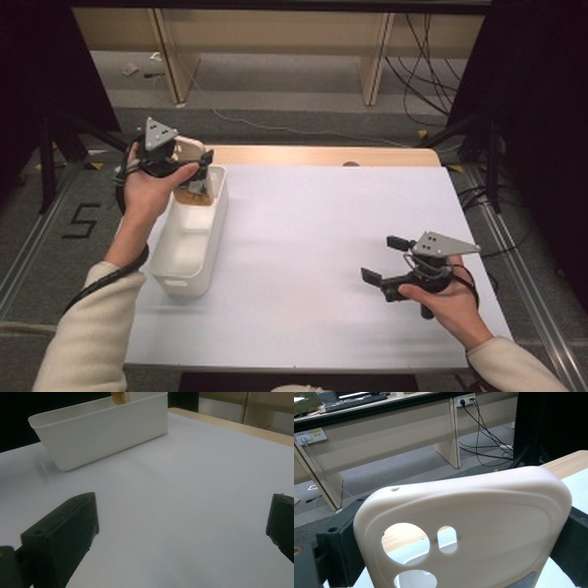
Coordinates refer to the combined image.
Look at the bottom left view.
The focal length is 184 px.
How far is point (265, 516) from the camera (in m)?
0.232
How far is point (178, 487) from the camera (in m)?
0.293
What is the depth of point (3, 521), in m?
0.267
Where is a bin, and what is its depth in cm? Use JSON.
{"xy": [100, 425], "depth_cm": 34.7}
